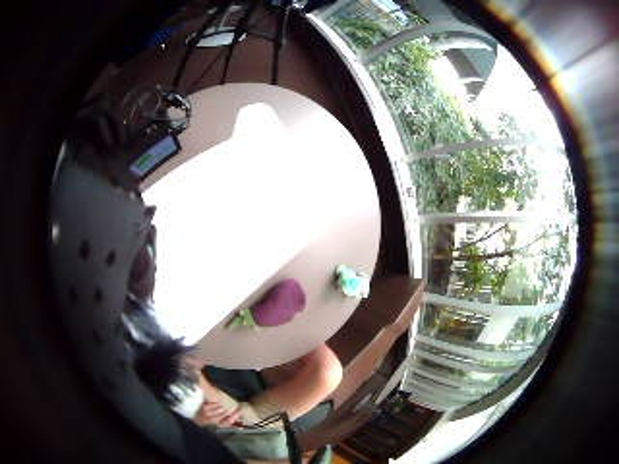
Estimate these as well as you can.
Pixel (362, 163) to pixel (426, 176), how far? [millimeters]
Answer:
roughly 1165 millimeters
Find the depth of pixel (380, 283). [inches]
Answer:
roughly 52.6 inches
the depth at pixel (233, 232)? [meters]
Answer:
roughly 0.274 meters
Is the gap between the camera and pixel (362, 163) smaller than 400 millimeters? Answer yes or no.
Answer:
no
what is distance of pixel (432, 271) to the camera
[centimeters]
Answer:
roughly 149.3 centimeters
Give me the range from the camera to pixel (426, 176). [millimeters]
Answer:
roughly 1227 millimeters
